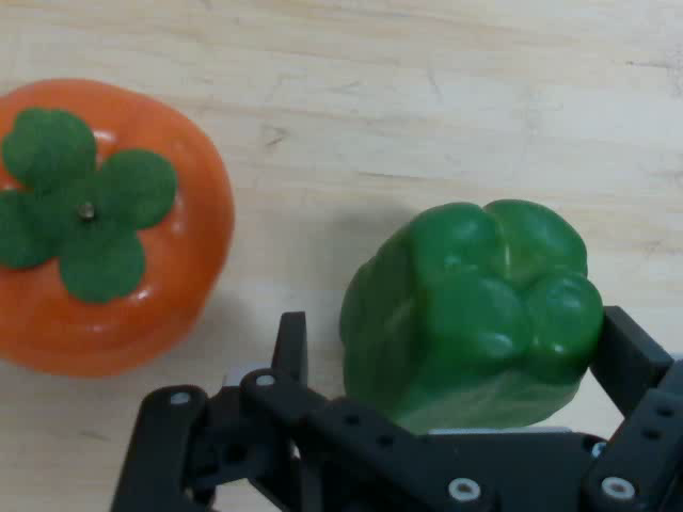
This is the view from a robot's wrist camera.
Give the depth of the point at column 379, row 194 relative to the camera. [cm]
25.7 cm
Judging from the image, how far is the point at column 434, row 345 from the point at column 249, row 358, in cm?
9.4 cm
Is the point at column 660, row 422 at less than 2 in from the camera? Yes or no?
no
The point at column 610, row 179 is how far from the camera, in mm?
276 mm
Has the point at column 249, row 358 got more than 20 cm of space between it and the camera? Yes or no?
yes
